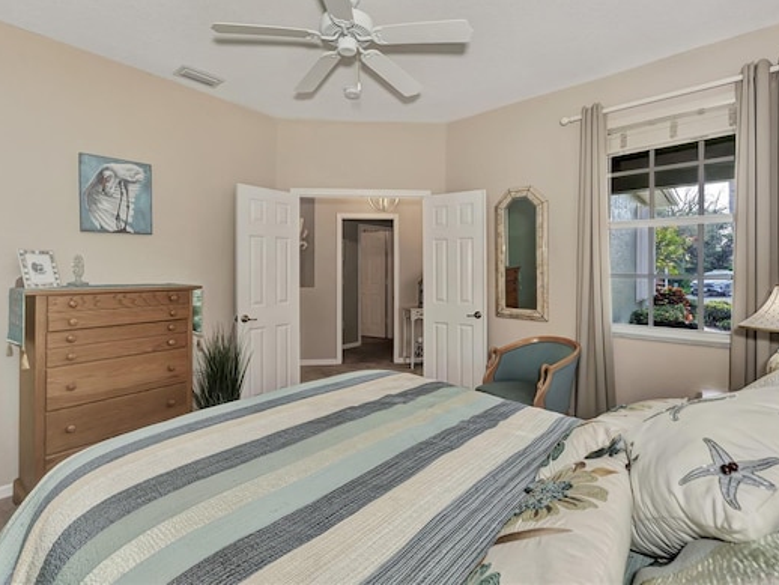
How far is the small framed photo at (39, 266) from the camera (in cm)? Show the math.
Opposite edges: (19, 269), (57, 269)
Actual size ≈ 23.3 cm
Apparent size = 57 − 19 = 38 px
Focal length ≈ 430 px
Depth = focal length × actual size ÷ apparent size = 430 × 23.3 ÷ 38 = 263.7 cm
